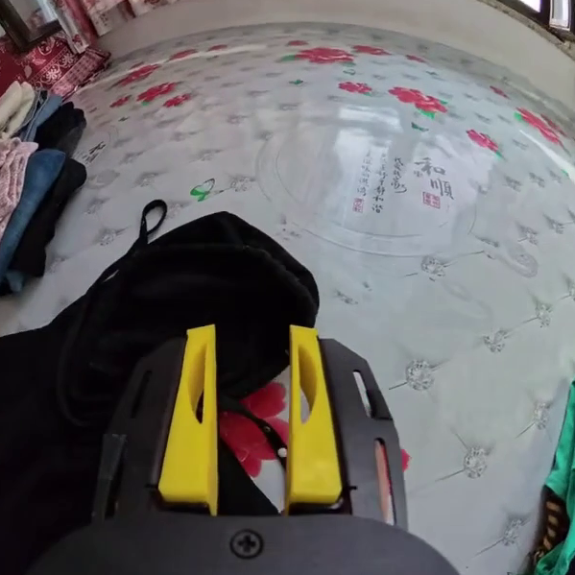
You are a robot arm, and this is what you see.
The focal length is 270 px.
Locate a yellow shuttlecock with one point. no yellow shuttlecock visible
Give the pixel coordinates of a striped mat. not found
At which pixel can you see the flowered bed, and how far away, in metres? x=389, y=182, 0.439m
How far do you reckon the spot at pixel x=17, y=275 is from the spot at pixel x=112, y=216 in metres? 0.209
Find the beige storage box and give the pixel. not in this picture
